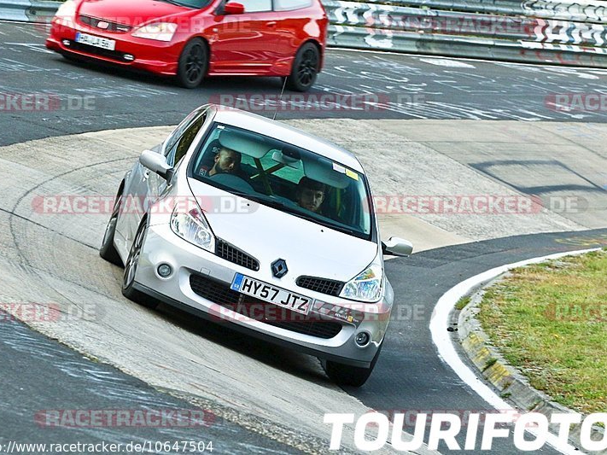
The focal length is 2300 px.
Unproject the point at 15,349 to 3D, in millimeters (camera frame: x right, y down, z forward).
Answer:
(-1582, 671, 12642)

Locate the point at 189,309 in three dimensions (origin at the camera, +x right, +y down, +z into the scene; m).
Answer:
(-0.77, 0.56, 15.57)

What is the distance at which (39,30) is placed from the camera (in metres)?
40.6

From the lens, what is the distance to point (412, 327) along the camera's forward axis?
21026 millimetres

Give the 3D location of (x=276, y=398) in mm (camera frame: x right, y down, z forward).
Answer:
(-163, 1021, 13736)

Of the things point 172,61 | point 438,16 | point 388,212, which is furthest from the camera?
point 438,16

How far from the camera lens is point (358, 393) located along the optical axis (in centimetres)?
1611

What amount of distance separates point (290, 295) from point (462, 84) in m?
32.5

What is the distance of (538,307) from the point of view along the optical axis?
2197 centimetres

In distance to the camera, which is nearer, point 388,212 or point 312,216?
point 312,216

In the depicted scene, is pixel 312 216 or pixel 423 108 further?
pixel 423 108

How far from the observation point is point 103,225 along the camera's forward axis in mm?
22543

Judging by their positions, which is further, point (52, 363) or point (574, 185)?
point (574, 185)

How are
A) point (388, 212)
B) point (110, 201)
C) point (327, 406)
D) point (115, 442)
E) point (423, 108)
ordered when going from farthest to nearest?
point (423, 108), point (388, 212), point (110, 201), point (327, 406), point (115, 442)

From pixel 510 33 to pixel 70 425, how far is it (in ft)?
150

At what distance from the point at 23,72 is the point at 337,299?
18.0 metres

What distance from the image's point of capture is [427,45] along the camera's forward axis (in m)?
53.1

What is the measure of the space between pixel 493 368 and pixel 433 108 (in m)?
23.8

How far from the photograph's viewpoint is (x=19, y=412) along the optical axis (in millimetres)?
10789

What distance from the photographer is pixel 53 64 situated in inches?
1379

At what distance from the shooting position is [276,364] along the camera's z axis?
1613 centimetres

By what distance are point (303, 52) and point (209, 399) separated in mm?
27440

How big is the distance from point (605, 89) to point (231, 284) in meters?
38.4
